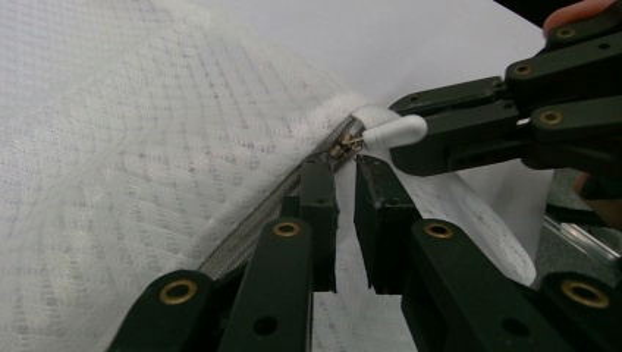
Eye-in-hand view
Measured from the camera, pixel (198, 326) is 5.1 centimetres away.
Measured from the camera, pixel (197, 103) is 15.1 centimetres away.
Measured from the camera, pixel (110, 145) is 13.3 centimetres away.
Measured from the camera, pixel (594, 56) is 11.4 centimetres away.
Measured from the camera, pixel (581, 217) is 95.1 centimetres away.
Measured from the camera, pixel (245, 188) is 10.4 centimetres away.
